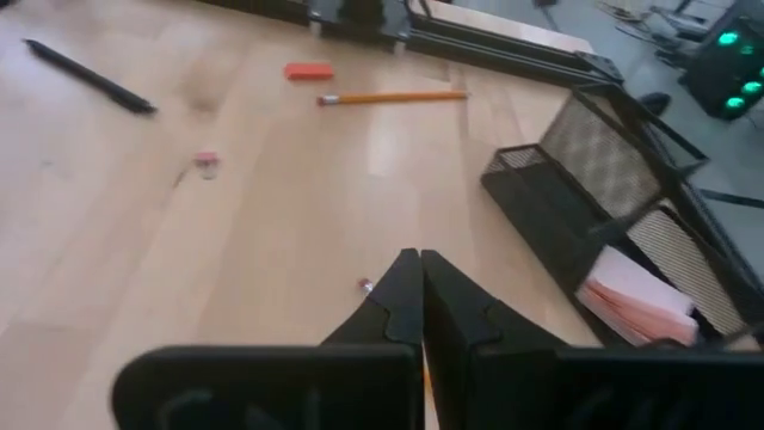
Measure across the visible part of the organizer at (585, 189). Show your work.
Actual size ≈ 21.3 cm
Opposite edges: (555, 120), (719, 337)
Size in the image = sqrt((719 - 555)^2 + (337 - 120)^2) = 272 px
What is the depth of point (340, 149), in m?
0.358
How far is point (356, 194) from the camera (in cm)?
32.7
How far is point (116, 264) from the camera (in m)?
0.244
